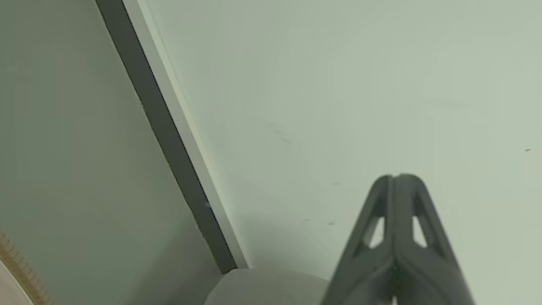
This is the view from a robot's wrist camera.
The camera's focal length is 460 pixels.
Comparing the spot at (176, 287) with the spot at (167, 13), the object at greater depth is the spot at (176, 287).
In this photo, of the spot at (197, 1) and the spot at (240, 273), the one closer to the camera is the spot at (197, 1).
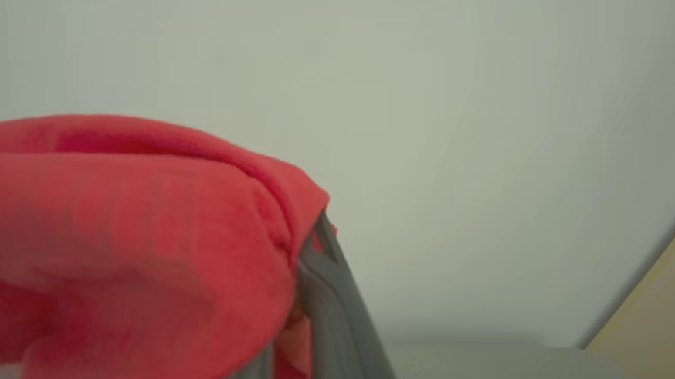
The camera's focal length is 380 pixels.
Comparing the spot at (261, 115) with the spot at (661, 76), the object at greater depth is the spot at (661, 76).
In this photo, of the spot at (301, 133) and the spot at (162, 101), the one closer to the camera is the spot at (162, 101).
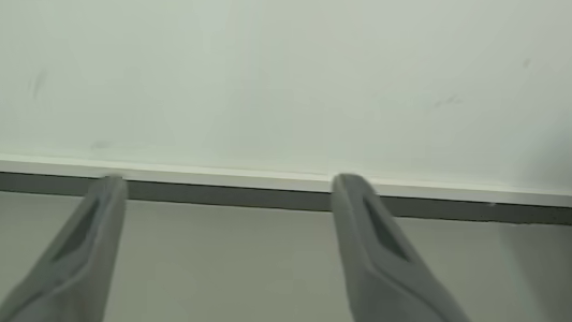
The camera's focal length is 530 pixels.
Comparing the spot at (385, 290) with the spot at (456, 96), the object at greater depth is the spot at (456, 96).
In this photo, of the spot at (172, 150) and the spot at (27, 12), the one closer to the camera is the spot at (27, 12).
